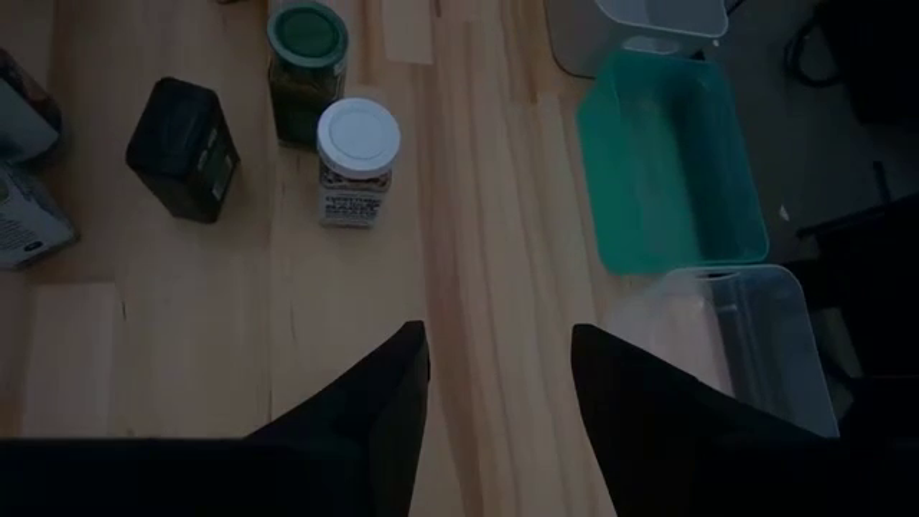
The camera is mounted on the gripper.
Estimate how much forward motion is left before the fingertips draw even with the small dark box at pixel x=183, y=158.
around 15.8 cm
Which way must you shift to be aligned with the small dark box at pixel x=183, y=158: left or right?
left
